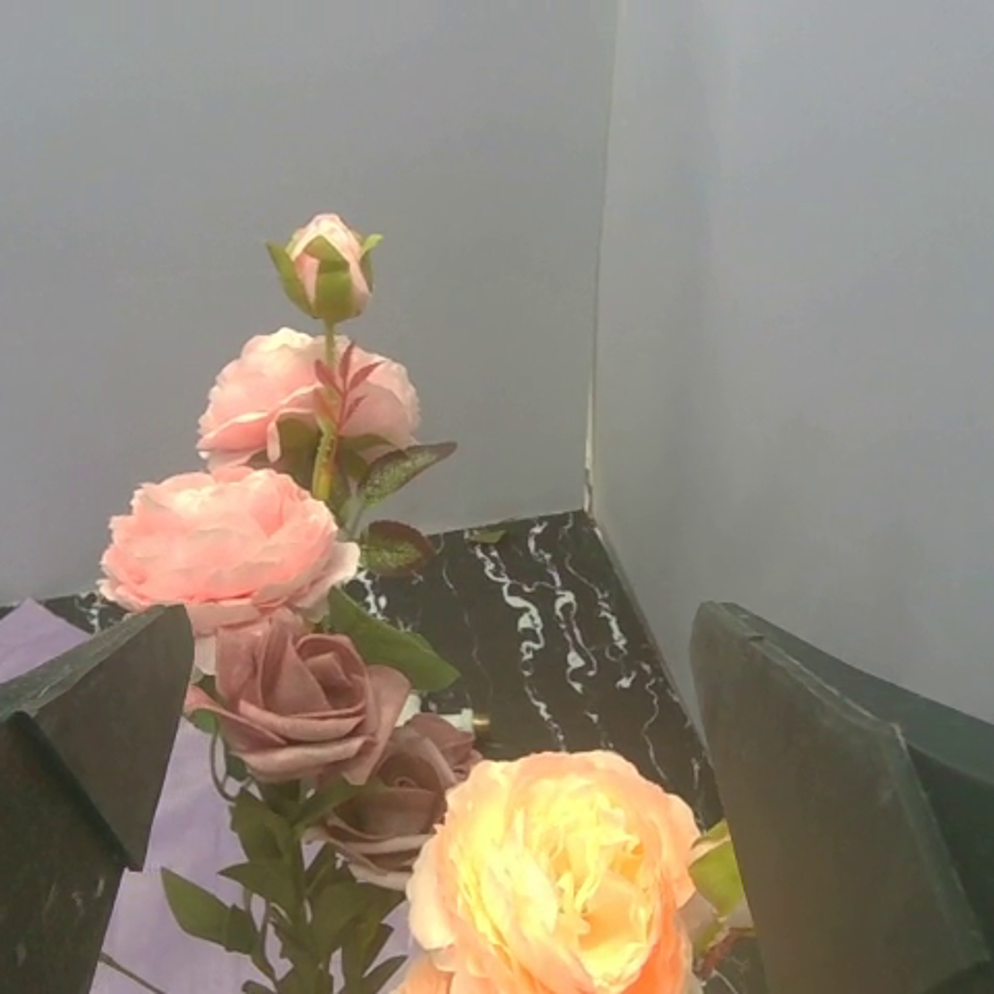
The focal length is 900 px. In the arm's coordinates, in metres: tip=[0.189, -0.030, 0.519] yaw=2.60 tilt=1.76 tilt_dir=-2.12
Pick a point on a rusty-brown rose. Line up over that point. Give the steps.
Rusty-brown rose: pixel (305, 705)
Going straight down, the gripper lands at: (460, 895)
Offset right in the picture ≈ -0.036 m
Offset up in the picture ≈ 0.034 m
Picture right, in the arm's axes = (cos(yaw), sin(yaw)) = (cos(2.60), sin(2.60)) = (-0.857, 0.516)
Picture up, in the arm's axes = (-sin(yaw), cos(yaw)) = (-0.516, -0.857)
Move = offset right × picture right + offset up × picture up = -0.036 × (-0.857, 0.516) + 0.034 × (-0.516, -0.857) = (0.013, -0.048) m
Target = tip + move = (0.189, -0.030) + (0.013, -0.048) = (0.202, -0.078) m
Length of the move = √(0.013² + (-0.048)²) = 0.050 m
Already lined up (within 0.02 m)? 0.050 ≥ 0.02, so no
